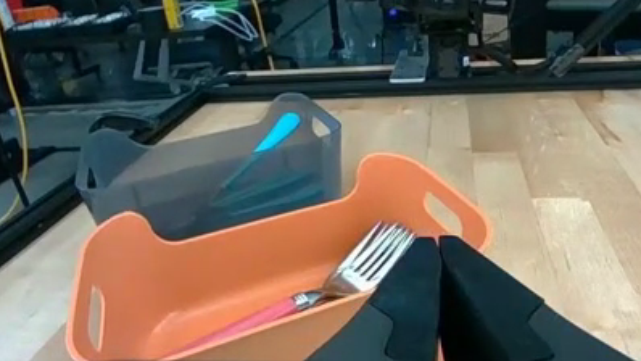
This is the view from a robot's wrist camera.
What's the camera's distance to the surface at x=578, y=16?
95cm, roughly.
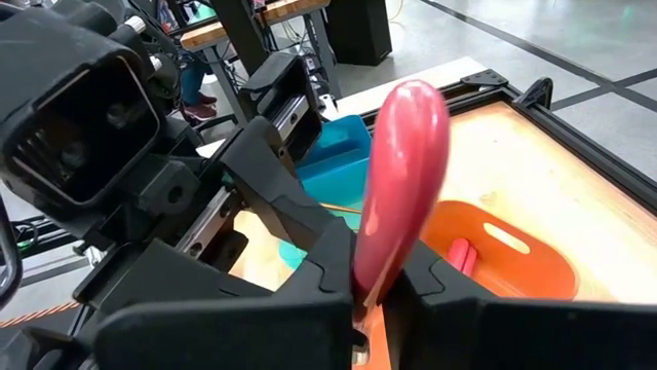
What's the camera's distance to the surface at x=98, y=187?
12cm, roughly.
